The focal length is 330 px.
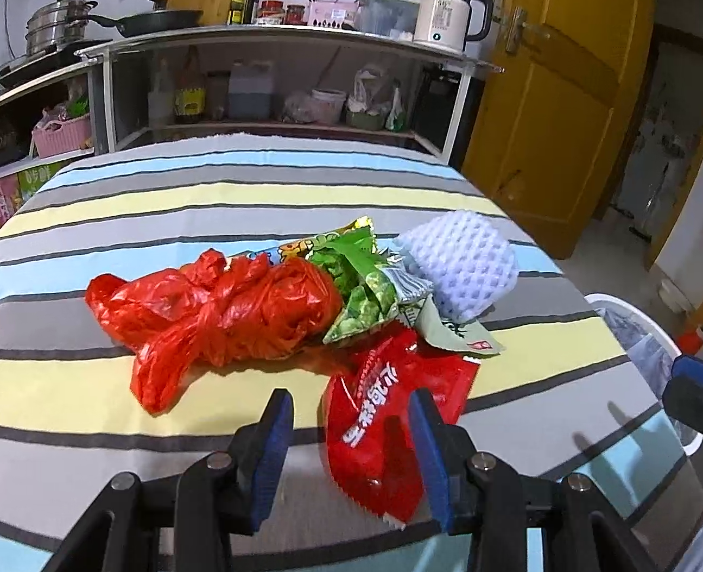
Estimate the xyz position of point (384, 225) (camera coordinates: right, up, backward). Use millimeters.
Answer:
(28, 51, -280)

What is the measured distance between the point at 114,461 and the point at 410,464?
0.416 feet

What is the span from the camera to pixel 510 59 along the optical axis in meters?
0.803

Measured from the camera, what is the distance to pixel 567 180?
1.152m

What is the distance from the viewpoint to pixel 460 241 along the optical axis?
0.188 meters

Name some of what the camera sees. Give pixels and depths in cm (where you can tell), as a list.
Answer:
- green wrapper [359,284]: 14.8 cm
- striped tablecloth [82,220]: 22.9 cm
- red wrapper [392,426]: 13.9 cm
- pale flat packet [456,333]: 18.7 cm
- crumpled red bag [224,311]: 12.5 cm
- white foam net [462,268]

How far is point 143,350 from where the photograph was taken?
0.118m

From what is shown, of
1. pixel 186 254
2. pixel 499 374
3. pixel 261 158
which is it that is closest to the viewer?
pixel 499 374

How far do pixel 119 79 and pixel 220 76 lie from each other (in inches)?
14.44

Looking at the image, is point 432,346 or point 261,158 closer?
point 432,346

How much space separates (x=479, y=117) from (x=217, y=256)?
3.590 feet

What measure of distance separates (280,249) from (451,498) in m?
0.147

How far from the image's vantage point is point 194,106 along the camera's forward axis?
940 millimetres

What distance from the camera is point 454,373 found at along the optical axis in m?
0.159

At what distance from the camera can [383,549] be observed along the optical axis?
3.73 inches

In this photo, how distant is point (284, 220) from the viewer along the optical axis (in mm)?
262

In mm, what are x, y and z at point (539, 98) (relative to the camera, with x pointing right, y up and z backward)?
(656, 670, -900)
